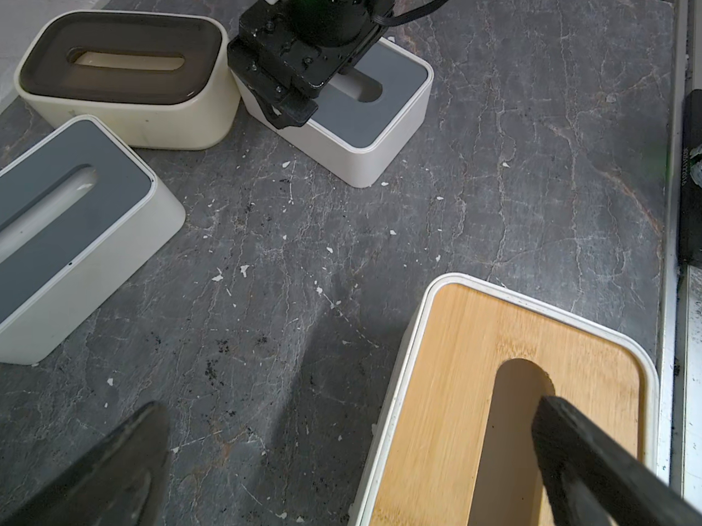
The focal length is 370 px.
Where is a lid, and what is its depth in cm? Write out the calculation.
Position in the image: (103, 56)
Endpoints: (29, 53), (215, 61)
Span in pixels = √((215 - 29)² + (61 - 53)²) = 186 px
True span ≈ 18.5 cm
Depth = focal length × true span / span in pixels = 370 × 18.5 / 186 = 36.8 cm
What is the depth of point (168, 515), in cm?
26.9
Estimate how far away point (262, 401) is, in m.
0.299
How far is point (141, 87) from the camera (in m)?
0.354
